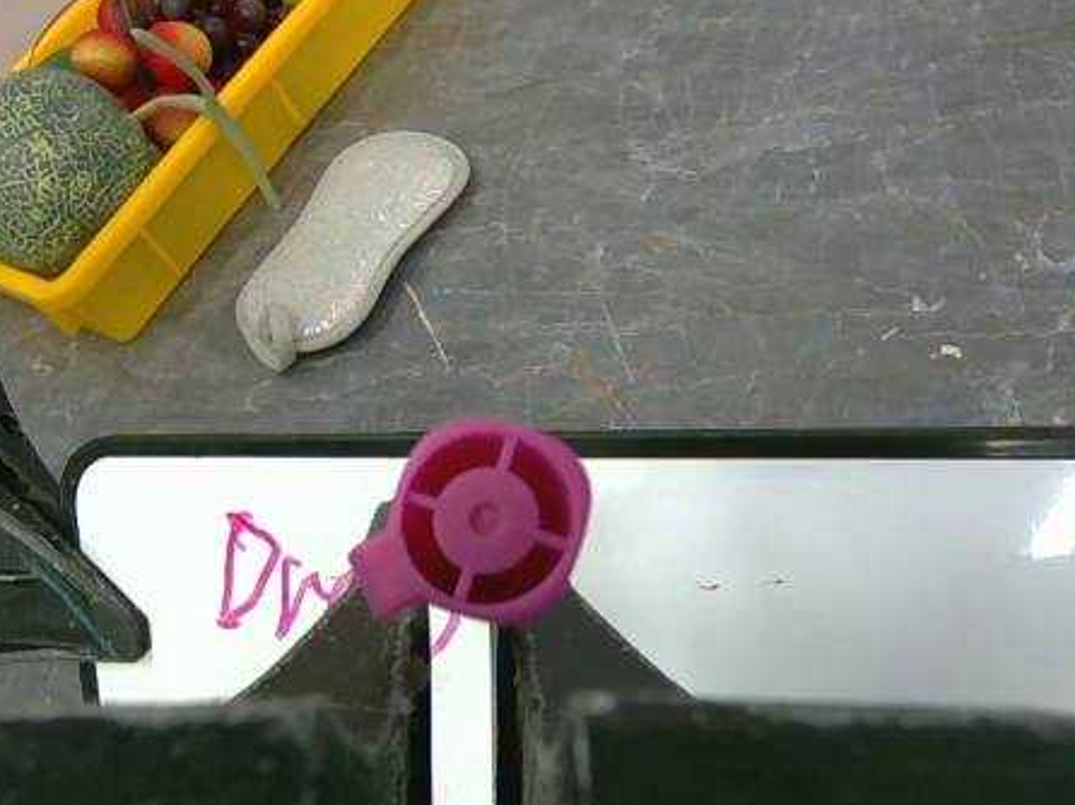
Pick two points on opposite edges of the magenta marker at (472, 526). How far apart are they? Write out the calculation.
Real span ≈ 1.7 cm
Edges: (392, 509), (578, 549)
Span in pixels = √((578 − 392)² + (549 − 509)²) = 190 px
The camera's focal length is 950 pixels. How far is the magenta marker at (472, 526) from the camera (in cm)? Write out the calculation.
Depth = focal length × real span / span in pixels = 950 × 1.7 / 190 = 8.5 cm
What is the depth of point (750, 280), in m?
0.408
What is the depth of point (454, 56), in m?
0.583
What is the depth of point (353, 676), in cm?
9.0
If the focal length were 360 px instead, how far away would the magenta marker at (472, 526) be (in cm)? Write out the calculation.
Depth = focal length × real span / span in pixels = 360 × 1.7 / 190 = 3.2 cm
